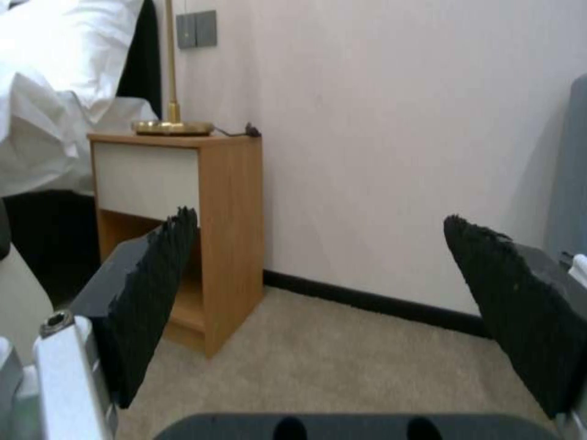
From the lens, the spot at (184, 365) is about 77.1 centimetres away.
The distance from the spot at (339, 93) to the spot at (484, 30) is 40.9 centimetres.
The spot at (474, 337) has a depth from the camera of 91.4 centimetres.
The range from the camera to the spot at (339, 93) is 95.8 centimetres.
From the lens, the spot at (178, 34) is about 113.7 centimetres away.
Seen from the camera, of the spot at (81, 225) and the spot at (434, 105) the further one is the spot at (81, 225).
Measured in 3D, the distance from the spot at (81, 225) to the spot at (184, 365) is 58.1 centimetres.
